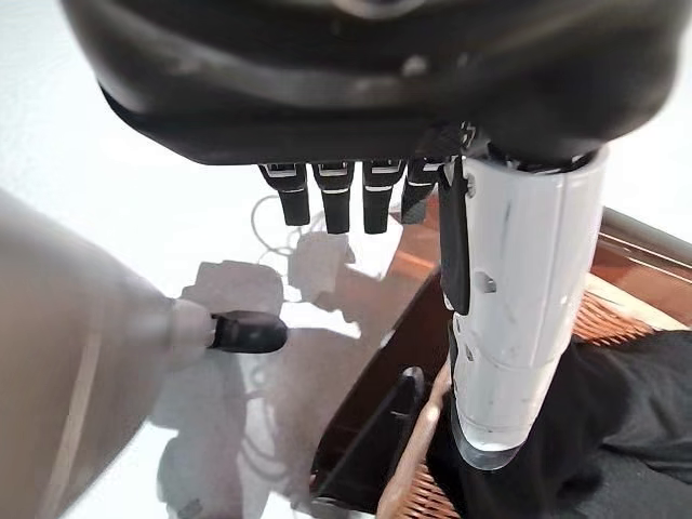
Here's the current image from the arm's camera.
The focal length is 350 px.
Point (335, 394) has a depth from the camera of 55.8 centimetres.
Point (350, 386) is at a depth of 56.5 centimetres.
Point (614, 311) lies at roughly 24.6 centimetres from the camera.
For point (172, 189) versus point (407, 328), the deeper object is point (172, 189).
